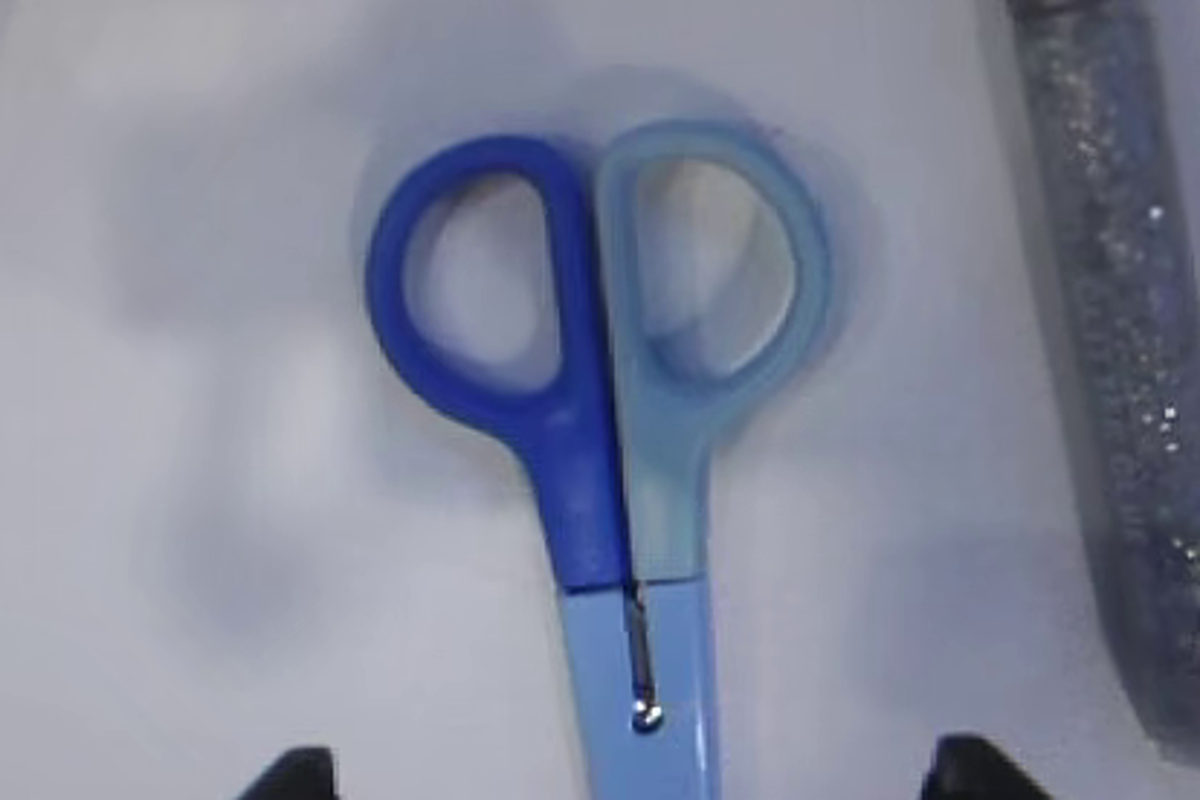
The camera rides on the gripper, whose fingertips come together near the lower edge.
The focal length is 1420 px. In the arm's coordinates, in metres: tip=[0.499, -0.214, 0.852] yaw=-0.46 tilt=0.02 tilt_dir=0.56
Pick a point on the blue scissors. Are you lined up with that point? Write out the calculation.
Blue scissors: at (618, 540)
Going straight down, the gripper lands at: (610, 516)
Gap right in the image: about 0.001 m
Gap up in the image: about -0.003 m
Image right, in the arm's axes = (cos(yaw), sin(yaw)) = (cos(-0.46), sin(-0.46)) = (0.896, -0.444)
Image up, in the arm's axes = (-sin(yaw), cos(yaw)) = (0.444, 0.896)
Move = gap right * image right + gap up * image up = 0.001 * (0.896, -0.444) + (-0.003) * (0.444, 0.896) = (0.000, -0.003) m
Goal = tip + move = (0.499, -0.214) + (0.000, -0.003) = (0.499, -0.217) m
Length of the move = sqrt(0.000^2 + (-0.003)^2) = 0.003 m
Lined up (within 0.02 m)? 0.003 < 0.02, so yes
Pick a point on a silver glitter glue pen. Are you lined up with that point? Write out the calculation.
Silver glitter glue pen: at (1131, 308)
Going straight down, the gripper lands at: (610, 516)
Gap right in the image: about 0.058 m
Gap up in the image: about 0.027 m
Image right, in the arm's axes = (cos(yaw), sin(yaw)) = (cos(-0.46), sin(-0.46)) = (0.896, -0.444)
Image up, in the arm's axes = (-sin(yaw), cos(yaw)) = (0.444, 0.896)
Move = gap right * image right + gap up * image up = 0.058 * (0.896, -0.444) + 0.027 * (0.444, 0.896) = (0.064, -0.002) m
Goal = tip + move = (0.499, -0.214) + (0.064, -0.002) = (0.563, -0.216) m
Length of the move = sqrt(0.064^2 + (-0.002)^2) = 0.064 m
Lined up (within 0.02 m)? 0.064 >= 0.02, so no
